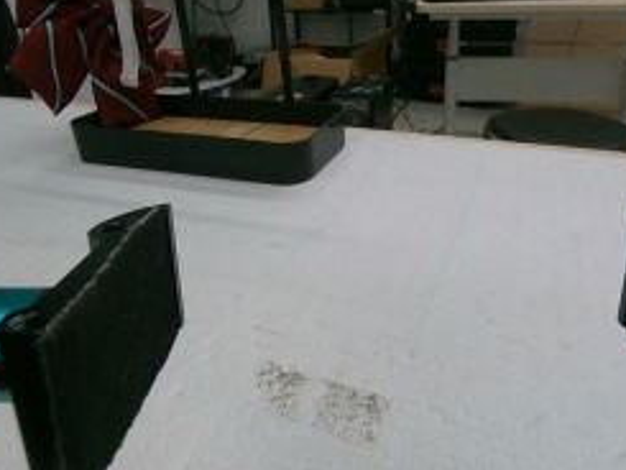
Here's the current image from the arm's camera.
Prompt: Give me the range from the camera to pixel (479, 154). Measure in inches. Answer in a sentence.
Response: In camera coordinates, pixel (479, 154) has a depth of 16.1 in.

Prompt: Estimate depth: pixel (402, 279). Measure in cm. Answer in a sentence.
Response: From the lens, pixel (402, 279) is about 26.7 cm away.

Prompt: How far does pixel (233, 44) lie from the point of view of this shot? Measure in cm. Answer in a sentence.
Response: The distance from the camera to pixel (233, 44) is 300.2 cm.

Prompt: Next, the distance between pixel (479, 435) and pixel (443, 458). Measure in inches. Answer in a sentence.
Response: The actual distance between pixel (479, 435) and pixel (443, 458) is close to 0.6 in.

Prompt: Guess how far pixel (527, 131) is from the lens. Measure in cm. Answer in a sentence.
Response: Seen from the camera, pixel (527, 131) lies at a depth of 105.4 cm.

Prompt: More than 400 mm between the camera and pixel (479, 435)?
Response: No

